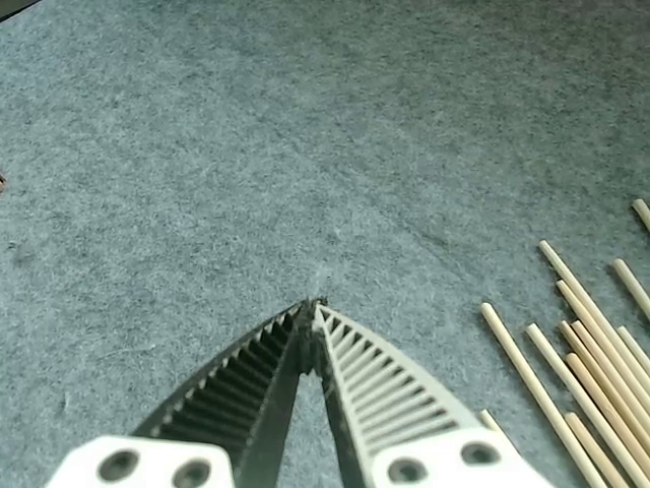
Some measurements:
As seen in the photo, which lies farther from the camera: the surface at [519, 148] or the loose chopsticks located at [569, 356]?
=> surface at [519, 148]
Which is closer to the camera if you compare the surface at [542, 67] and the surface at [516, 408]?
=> surface at [516, 408]
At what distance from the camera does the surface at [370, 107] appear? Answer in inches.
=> 11.8
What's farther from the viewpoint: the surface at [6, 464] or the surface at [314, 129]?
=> surface at [314, 129]
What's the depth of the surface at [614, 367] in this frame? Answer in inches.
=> 8.6
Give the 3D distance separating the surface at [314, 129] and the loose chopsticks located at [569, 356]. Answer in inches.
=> 7.5
